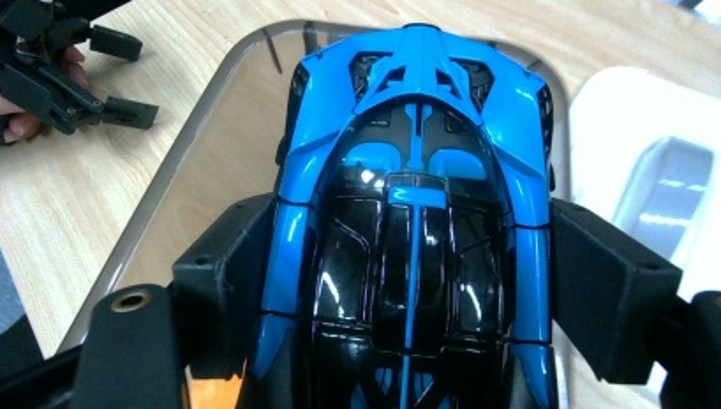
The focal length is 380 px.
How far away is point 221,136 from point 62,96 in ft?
0.38

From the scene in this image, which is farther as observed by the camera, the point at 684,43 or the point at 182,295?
the point at 684,43

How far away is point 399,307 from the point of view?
80 millimetres

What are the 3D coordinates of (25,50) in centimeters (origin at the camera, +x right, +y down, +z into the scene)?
(-24.6, -11.4, 28.2)

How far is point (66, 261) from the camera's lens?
0.29 m

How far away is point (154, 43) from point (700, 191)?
48.0 cm

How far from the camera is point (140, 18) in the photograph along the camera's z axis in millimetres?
420

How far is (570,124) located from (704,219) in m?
0.11

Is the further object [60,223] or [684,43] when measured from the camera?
[684,43]

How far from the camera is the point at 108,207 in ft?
1.01

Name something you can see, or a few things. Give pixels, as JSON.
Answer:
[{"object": "white lid", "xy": [644, 141]}]

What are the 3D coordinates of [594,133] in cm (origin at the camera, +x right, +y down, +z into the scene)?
(19.0, -5.8, 30.6)

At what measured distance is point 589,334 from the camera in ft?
0.24

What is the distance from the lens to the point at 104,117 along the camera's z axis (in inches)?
12.05

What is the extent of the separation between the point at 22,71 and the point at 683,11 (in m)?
0.56

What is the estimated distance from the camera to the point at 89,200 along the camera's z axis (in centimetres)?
31.2

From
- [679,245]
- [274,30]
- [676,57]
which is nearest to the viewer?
[274,30]

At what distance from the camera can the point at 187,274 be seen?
6.4 centimetres
